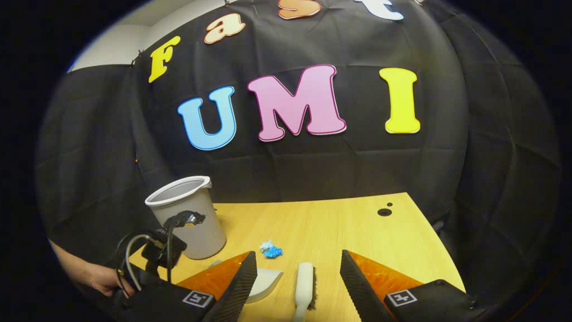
**Question:** Of the bin at pixel (206, 238) and the spot at pixel (315, 216), which sits deeper in the scene?
**Answer:** The spot at pixel (315, 216)

**Question:** How far off is the dustpan at pixel (268, 280) from whoever took this picture, in cm?
**Answer:** 32.8 cm

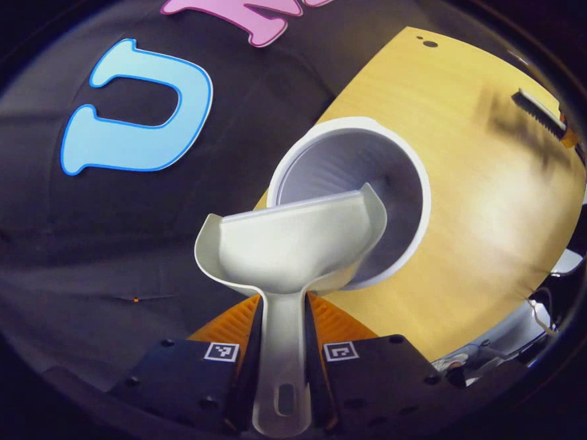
**Question:** Of the spot at pixel (242, 306) and the spot at pixel (342, 332), which sits deeper in the scene?
**Answer:** The spot at pixel (242, 306)

**Question:** How far off is the spot at pixel (243, 340) from whoever took this picture, in cm?
**Answer:** 8.4 cm

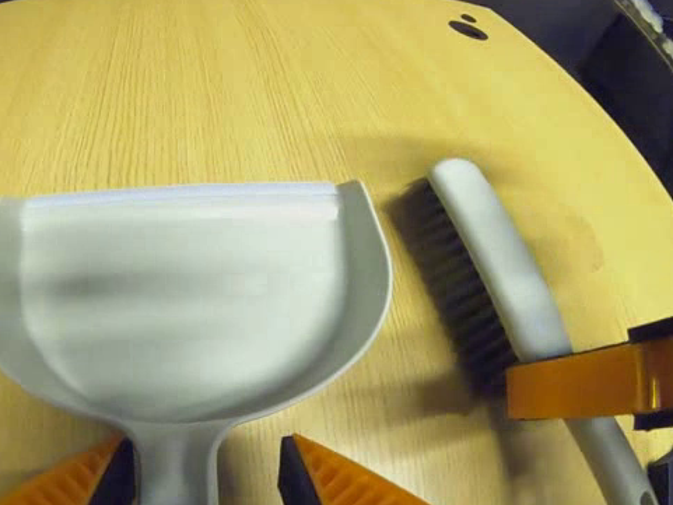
**Question:** Of the dustpan at pixel (179, 291) and the spot at pixel (86, 123), which sits deeper in the scene?
**Answer:** The spot at pixel (86, 123)

**Question:** How far off is the spot at pixel (38, 244) from whoever took this picture, in cm?
**Answer:** 15.9 cm

